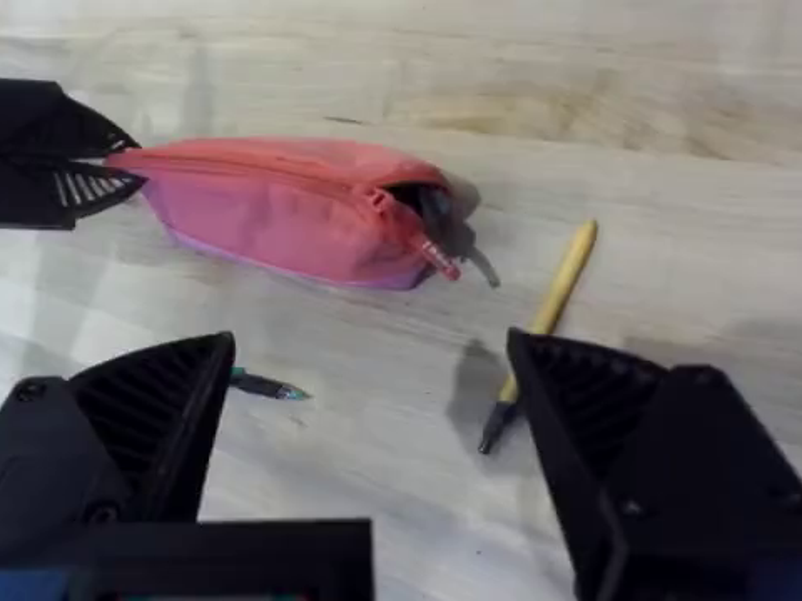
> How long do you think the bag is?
It comes to about 7.5 inches.
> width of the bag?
About 3.3 inches.
